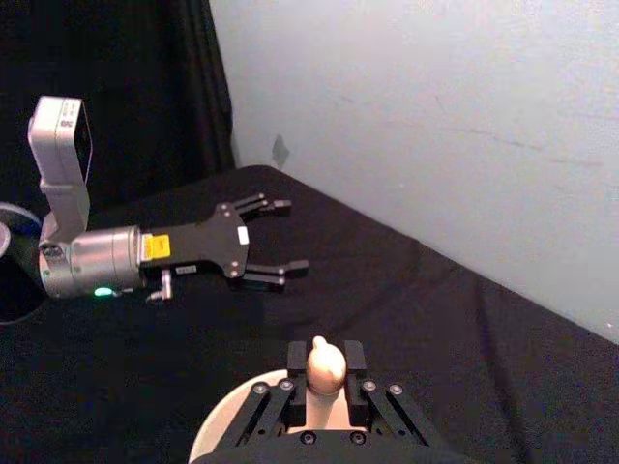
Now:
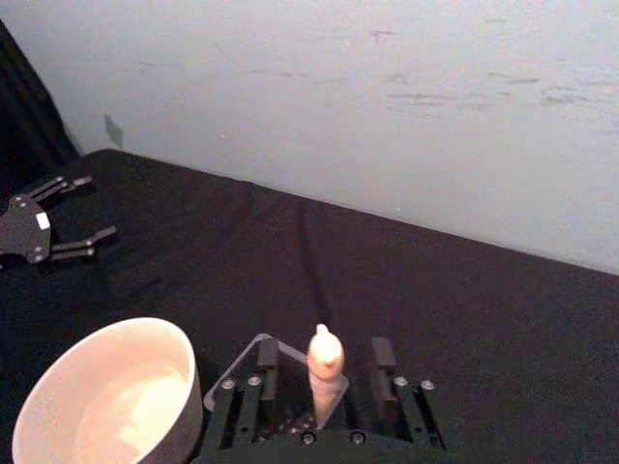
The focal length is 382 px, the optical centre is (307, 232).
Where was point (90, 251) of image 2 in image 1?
[281, 280]
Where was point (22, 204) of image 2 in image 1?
[227, 213]
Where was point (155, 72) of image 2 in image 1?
[350, 107]
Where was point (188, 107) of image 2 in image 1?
[372, 148]
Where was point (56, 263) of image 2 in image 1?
[243, 282]
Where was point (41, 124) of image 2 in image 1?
[215, 131]
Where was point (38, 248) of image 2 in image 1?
[235, 263]
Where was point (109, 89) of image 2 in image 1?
[293, 113]
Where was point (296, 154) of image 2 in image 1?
[488, 225]
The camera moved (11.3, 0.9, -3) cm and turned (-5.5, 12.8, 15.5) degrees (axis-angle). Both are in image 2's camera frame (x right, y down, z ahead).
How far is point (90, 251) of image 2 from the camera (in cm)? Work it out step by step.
In image 1: (281, 280)
Lens distortion: small
With the camera's turn undone = (281, 280) rotated by (5.5, -12.8, -15.5) degrees = (204, 262)
Disparity in x = 204 - 90 = 114 px
Pixels from centre = 204 - 307 = -103 px
Depth = (focal length * move right - pixels from centre * move ahead) / disparity = (382 * 11.3 - (-103) * (-3)) / 114 = (4316.6 - 309) / 114 = 4007.6 / 114 = 35.2 cm
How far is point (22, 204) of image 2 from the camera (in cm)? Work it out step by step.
In image 1: (227, 213)
Lens distortion: small
With the camera's turn undone = (227, 213) rotated by (5.5, -12.8, -15.5) degrees = (124, 210)
Disparity in x = 124 - 22 = 102 px
Pixels from centre = 124 - 307 = -183 px
Depth = (focal length * move right - pixels from centre * move ahead) / disparity = (382 * 11.3 - (-183) * (-3)) / 102 = (4316.6 - 549) / 102 = 3767.6 / 102 = 36.9 cm
